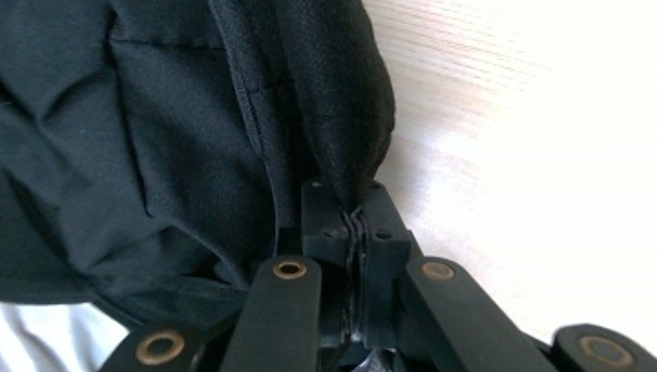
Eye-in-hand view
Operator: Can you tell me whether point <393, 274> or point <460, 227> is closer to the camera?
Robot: Point <393, 274>
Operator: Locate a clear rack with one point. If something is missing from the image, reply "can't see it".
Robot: can't see it
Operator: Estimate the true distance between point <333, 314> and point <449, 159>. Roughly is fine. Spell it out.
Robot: One hundred six millimetres
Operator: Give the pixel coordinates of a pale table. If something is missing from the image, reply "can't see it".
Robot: <541, 146>
